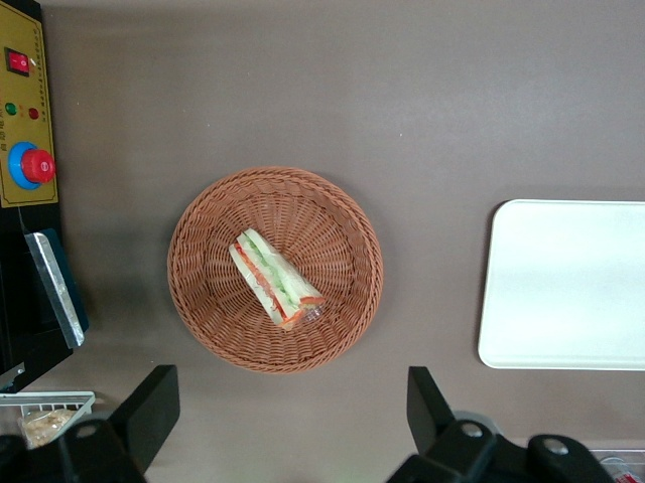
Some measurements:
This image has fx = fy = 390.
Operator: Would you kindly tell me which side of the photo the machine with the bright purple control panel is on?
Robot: The machine is on the left side, but its control panel is actually yellow rather than purple.
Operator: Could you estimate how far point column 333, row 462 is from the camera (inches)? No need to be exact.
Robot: 26
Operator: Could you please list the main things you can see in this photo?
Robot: I can see a wicker basket holding a wrapped sandwich, a white rectangular tray or board, a machine with a yellow control panel, part of a white rack holding a packaged item, and black gripper fingers on a grey surface.
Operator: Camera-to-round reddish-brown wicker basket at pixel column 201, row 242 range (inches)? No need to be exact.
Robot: 22
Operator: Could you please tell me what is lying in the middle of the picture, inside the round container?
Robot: A wrapped sandwich.
